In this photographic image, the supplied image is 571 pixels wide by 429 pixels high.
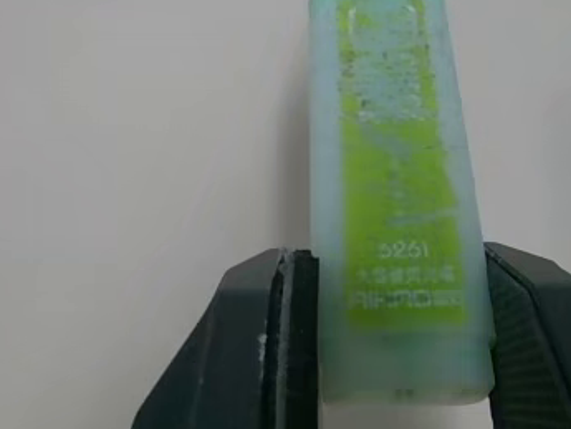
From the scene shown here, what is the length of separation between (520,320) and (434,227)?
0.73 inches

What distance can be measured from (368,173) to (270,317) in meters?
0.029

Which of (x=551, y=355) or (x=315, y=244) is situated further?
(x=315, y=244)

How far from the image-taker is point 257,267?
86 mm

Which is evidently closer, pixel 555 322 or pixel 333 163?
pixel 555 322

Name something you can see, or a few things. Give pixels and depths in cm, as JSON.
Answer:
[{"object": "highlighter", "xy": [393, 139], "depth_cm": 9.6}]

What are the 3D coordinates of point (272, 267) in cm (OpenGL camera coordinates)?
(-0.2, -0.7, -8.5)

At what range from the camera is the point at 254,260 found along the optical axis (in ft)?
0.290

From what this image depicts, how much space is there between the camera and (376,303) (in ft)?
0.277

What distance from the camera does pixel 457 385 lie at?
7.9 cm

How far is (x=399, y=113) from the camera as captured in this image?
0.324 feet

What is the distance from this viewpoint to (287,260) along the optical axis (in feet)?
0.285

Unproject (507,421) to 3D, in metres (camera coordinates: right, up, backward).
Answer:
(0.027, -0.025, -0.077)

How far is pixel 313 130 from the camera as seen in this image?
0.103 metres

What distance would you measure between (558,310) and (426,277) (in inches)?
0.71

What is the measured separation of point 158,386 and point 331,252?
3.2 cm

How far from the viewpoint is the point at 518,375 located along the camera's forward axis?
74 mm
